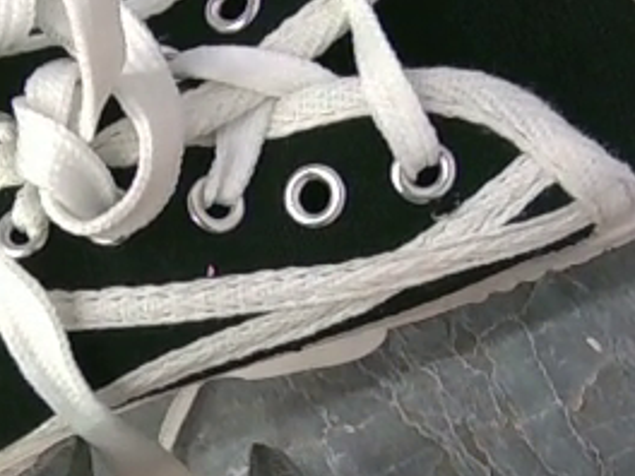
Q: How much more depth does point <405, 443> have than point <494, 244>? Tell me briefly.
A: Just about 2.0in.
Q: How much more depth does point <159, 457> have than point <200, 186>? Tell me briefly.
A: Just about 0.8in.
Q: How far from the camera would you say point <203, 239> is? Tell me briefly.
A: I'd say 5.3in.
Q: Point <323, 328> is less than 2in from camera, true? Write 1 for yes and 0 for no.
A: 0
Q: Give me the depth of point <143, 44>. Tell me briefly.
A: The depth is 5.0in.
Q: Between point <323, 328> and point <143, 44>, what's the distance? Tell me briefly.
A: They're about 1.8in apart.
